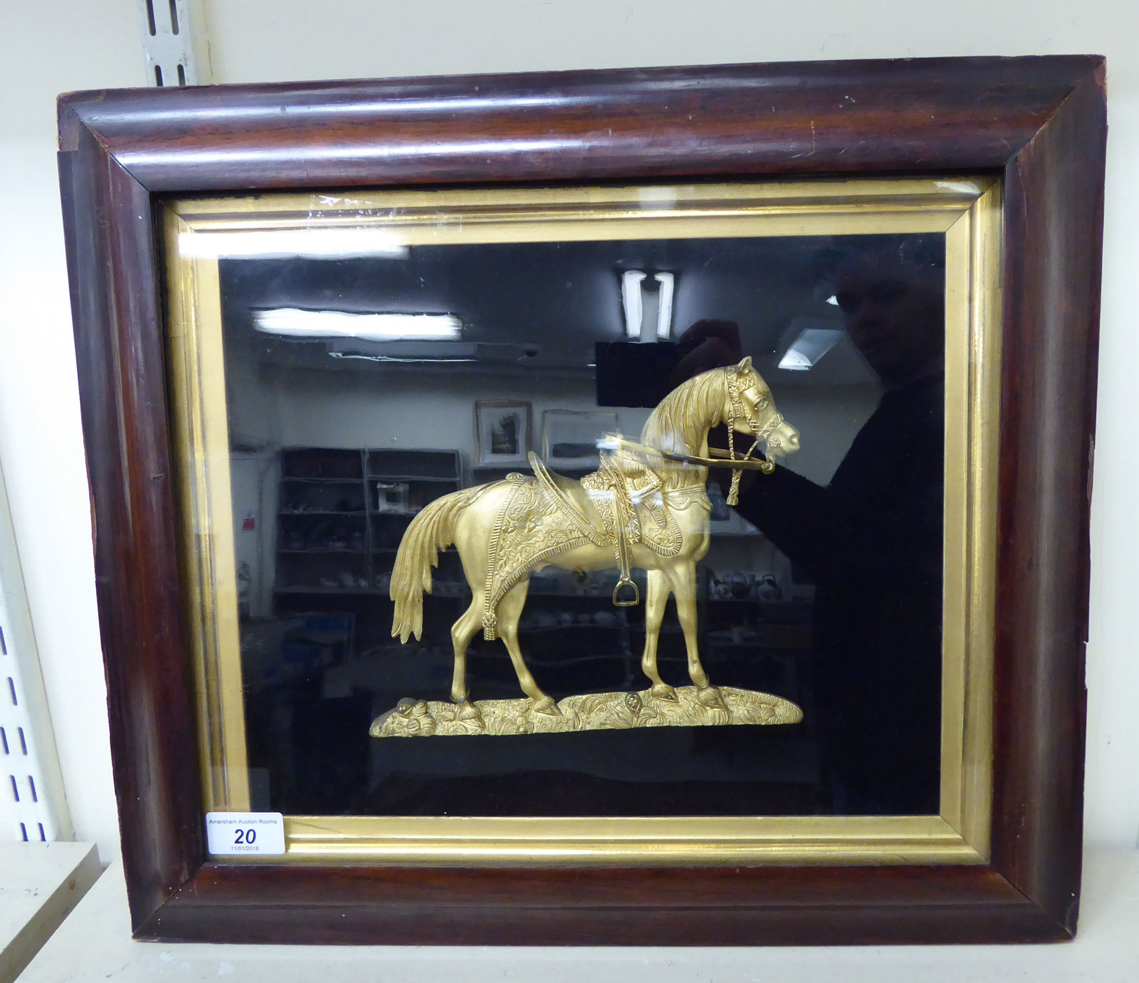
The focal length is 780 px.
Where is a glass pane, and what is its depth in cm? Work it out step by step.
Location: (583, 405)
Edge pixels: (236, 524), (942, 524)
Size in pixels = 942 - 236 = 706 px
True size ≈ 33.5 cm
Depth = focal length * true size / size in pixels = 780 * 33.5 / 706 = 37.0 cm
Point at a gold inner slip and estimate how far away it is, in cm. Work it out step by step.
Location: (597, 223)
Edge pixels: (176, 440), (990, 560)
Size in pixels = sqrt((990 - 176)^2 + (560 - 440)^2) = 823 px
True size ≈ 38.7 cm
Depth = focal length * true size / size in pixels = 780 * 38.7 / 823 = 36.7 cm
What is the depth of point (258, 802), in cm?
38.9
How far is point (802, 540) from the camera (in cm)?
36.7
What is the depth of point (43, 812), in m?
0.445
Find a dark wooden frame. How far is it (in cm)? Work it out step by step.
Location: (601, 144)
Edge pixels: (91, 471), (1088, 463)
Size in pixels = sqrt((1088 - 91)^2 + (471 - 463)^2) = 997 px
True size ≈ 45.4 cm
Depth = focal length * true size / size in pixels = 780 * 45.4 / 997 = 35.5 cm
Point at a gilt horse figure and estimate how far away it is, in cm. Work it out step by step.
Location: (596, 525)
Edge pixels: (394, 635), (784, 422)
Size in pixels = sqrt((784 - 394)^2 + (635 - 422)^2) = 444 px
True size ≈ 21.2 cm
Depth = focal length * true size / size in pixels = 780 * 21.2 / 444 = 37.2 cm
